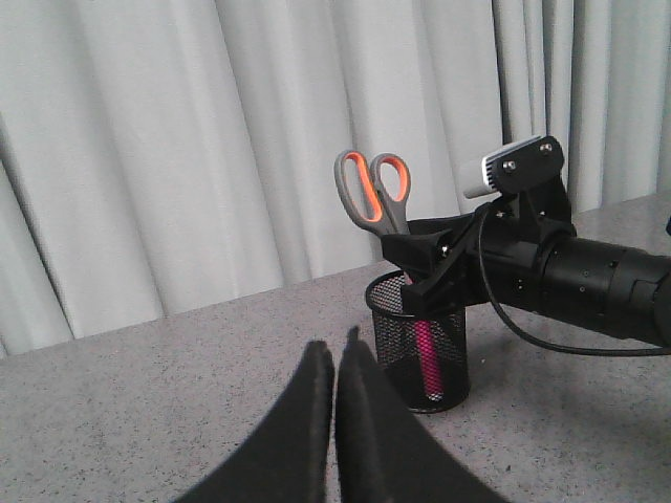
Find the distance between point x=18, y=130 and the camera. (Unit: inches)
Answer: approx. 21 in
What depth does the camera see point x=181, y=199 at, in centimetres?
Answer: approx. 65 cm
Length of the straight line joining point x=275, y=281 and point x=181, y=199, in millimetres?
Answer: approx. 162 mm
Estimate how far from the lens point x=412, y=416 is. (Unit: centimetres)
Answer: approx. 8 cm
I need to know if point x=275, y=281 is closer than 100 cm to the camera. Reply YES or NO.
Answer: YES
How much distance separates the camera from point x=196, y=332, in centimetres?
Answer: approx. 61 cm
